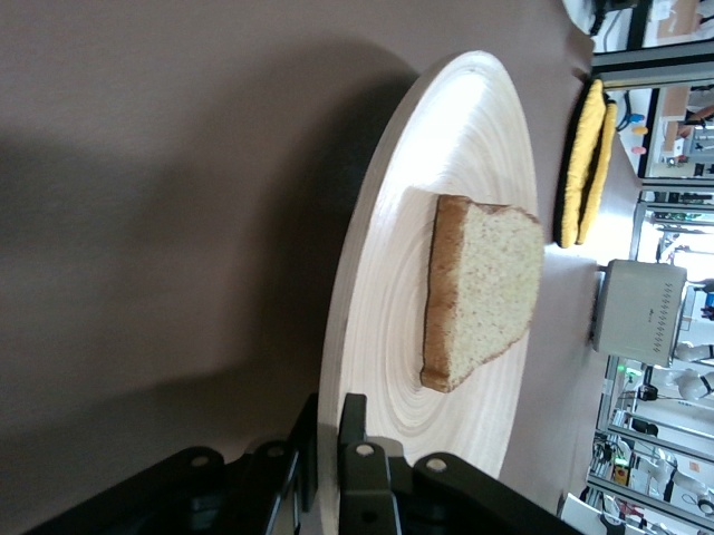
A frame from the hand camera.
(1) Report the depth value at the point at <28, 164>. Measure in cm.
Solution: 10.8cm
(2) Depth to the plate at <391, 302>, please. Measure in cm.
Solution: 22.2cm
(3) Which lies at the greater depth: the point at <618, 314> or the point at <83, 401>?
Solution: the point at <618, 314>
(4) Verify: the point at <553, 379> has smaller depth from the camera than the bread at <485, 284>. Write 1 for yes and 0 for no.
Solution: 0
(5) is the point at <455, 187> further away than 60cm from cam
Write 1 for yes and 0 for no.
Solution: 0
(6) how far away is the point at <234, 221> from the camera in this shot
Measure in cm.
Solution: 16.1cm
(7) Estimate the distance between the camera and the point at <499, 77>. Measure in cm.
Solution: 22.4cm
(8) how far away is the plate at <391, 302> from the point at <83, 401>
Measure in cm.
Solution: 13.8cm
